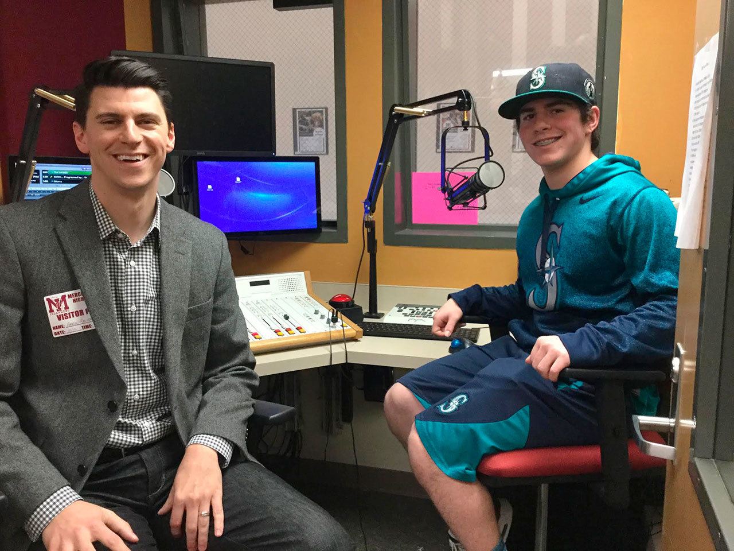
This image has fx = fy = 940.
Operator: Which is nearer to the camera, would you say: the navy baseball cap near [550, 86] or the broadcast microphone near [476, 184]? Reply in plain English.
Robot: The nearer to the camera, of the navy baseball cap near [550, 86] and the broadcast microphone near [476, 184], is the navy baseball cap.
